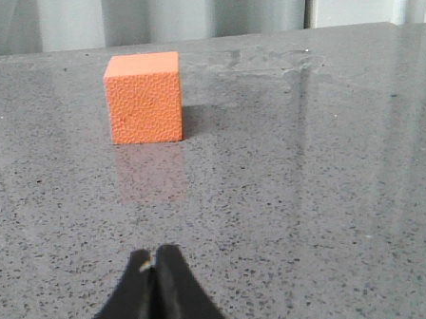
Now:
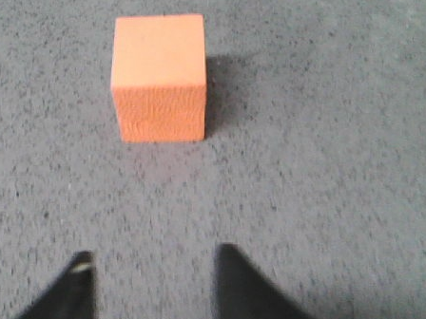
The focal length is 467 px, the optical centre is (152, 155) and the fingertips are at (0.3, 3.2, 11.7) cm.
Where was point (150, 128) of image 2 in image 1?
[136, 125]
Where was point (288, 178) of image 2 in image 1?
[255, 153]
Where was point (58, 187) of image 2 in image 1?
[53, 168]
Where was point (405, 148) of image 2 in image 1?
[354, 135]
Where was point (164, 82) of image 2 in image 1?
[145, 72]
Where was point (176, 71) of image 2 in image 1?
[155, 68]
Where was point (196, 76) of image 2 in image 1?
[170, 68]
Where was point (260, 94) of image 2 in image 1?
[229, 118]
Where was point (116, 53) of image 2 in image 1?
[110, 65]
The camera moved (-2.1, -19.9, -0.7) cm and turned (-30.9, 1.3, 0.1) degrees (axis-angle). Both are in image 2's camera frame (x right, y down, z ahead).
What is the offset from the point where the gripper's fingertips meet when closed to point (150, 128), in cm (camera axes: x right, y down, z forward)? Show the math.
Match in image 1: (136, 125)
Lens distortion: small
Corrected for the turn = (136, 125) rotated by (30.9, -1.3, -0.1) degrees = (120, -167)
Shift in y = -167 - 128 = -295 px
Pixels from centre = -167 - 155 = -322 px
Depth = (focal length * move down - pixels from centre * move ahead) / shift = (467 * (-19.9) - (-322) * (-0.7)) / (-295) = (-9293.3 - 225.4) / (-295) = -9518.7 / (-295) = 32.3 cm
Right of the camera = (x - centre x) * depth / focal length = (150 - 152) * 32.3 / 467 = -0.1 cm
Down from the camera = (y - centre y) * depth / focal length = (128 - 155) * 32.3 / 467 = -1.9 cm
From the fingertips = (right, down, depth) - fingertips = (-0.1, -1.9, 32.3) - (0.3, 3.2, 11.7) = (-0.4, -5.1, 20.6) cm
Between the fingers? no
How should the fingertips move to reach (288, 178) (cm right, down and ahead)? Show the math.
Match in image 1: (255, 153)
Lens distortion: small
Corrected for the turn = (255, 153) rotated by (30.9, -1.3, -0.1) degrees = (260, -127)
Shift in y = -127 - 178 = -305 px
Pixels from centre = -127 - 155 = -282 px
Depth = (focal length * move down - pixels from centre * move ahead) / shift = (467 * (-19.9) - (-282) * (-0.7)) / (-305) = (-9293.3 - 197.4) / (-305) = -9490.7 / (-305) = 31.1 cm
Right of the camera = (x - centre x) * depth / focal length = (288 - 152) * 31.1 / 467 = 9.1 cm
Down from the camera = (y - centre y) * depth / focal length = (178 - 155) * 31.1 / 467 = 1.5 cm
From the fingertips = (right, down, depth) - fingertips = (9.1, 1.5, 31.1) - (0.3, 3.2, 11.7) = (8.8, -1.7, 19.4) cm
Between the fingers? no
